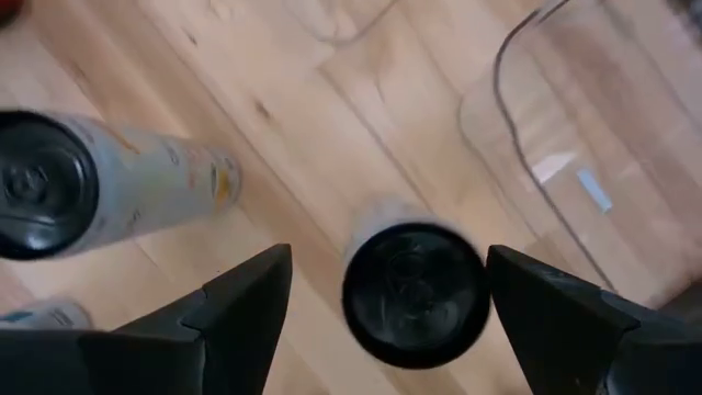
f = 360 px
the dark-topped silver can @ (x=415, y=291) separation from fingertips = 2.0 centimeters
